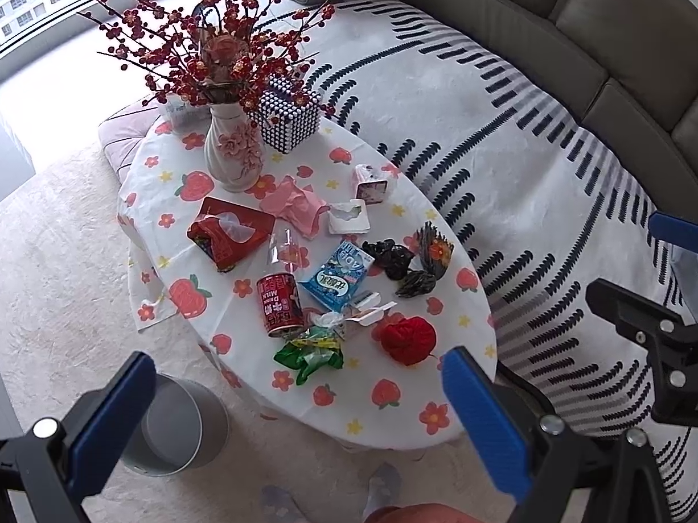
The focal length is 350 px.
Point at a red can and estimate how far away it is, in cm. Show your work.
Pixel: (278, 302)
Edge pixels: (261, 309), (299, 300)
Size in the image = √((299 − 261)² + (309 − 300)²) = 39 px
Actual size ≈ 6.1 cm
Distance from the camera = focal length × actual size / size in the image = 350 × 6.1 / 39 = 54.7 cm
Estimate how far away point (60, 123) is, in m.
1.384
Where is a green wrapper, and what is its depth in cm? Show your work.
Pixel: (311, 352)
Edge pixels: (302, 332), (318, 369)
Size in the image = √((318 − 302)² + (369 − 332)²) = 40 px
Actual size ≈ 6.2 cm
Distance from the camera = focal length × actual size / size in the image = 350 × 6.2 / 40 = 54.2 cm
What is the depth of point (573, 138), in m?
0.851
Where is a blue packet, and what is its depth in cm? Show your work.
Pixel: (337, 274)
Edge pixels: (317, 301), (365, 253)
Size in the image = √((365 − 317)² + (301 − 253)²) = 68 px
Actual size ≈ 11.7 cm
Distance from the camera = focal length × actual size / size in the image = 350 × 11.7 / 68 = 60.2 cm
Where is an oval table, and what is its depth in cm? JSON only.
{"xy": [411, 426], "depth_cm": 51.0}
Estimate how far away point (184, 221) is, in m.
0.663
